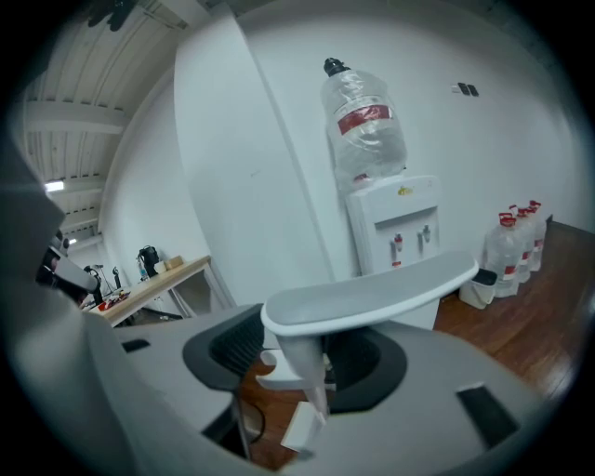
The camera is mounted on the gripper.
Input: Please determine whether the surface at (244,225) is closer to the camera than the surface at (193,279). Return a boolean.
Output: True
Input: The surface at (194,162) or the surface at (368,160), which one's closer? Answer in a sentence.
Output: That would be the surface at (368,160).
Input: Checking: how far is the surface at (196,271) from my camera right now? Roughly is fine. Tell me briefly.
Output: About 85 centimeters from the camera.
